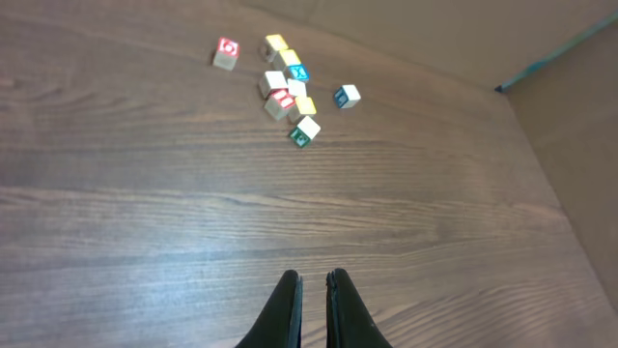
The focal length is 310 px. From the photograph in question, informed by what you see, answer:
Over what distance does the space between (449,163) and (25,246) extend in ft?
2.211

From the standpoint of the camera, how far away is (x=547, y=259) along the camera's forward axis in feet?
2.267

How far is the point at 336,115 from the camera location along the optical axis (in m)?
0.552

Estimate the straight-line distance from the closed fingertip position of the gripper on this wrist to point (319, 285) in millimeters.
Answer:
321

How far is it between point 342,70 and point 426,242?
0.358 meters

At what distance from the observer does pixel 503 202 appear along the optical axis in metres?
0.702

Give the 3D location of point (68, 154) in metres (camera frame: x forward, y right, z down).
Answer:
(0.322, -0.251, -0.022)

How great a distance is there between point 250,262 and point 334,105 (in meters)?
0.318

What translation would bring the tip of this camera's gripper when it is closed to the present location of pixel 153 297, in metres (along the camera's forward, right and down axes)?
(0.211, -0.153, 0.086)

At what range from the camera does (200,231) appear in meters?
0.355

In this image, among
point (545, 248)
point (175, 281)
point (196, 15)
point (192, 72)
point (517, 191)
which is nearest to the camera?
point (175, 281)

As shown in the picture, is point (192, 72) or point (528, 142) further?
point (528, 142)

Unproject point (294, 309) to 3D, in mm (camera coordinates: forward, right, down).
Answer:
(75, -4, 32)

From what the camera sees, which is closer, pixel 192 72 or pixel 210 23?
pixel 192 72

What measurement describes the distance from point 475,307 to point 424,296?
0.115m

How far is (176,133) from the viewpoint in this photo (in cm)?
39.1

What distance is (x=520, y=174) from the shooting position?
804 millimetres

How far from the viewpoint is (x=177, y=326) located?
12.02 inches

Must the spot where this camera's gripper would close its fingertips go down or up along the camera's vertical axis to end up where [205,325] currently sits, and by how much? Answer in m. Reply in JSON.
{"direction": "down", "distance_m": 0.119}

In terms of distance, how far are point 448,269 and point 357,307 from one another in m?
0.522

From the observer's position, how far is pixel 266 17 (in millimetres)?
574

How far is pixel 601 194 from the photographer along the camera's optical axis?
2.546 feet

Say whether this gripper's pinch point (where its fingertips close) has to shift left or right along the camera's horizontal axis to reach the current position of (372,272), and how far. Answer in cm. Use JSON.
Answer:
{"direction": "right", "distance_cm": 8.9}

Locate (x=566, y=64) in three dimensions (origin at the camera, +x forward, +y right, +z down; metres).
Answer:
(0.848, 0.700, -0.302)

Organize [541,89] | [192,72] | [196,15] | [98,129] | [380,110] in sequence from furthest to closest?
[541,89] > [380,110] > [196,15] > [192,72] > [98,129]

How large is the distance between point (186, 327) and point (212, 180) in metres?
0.165
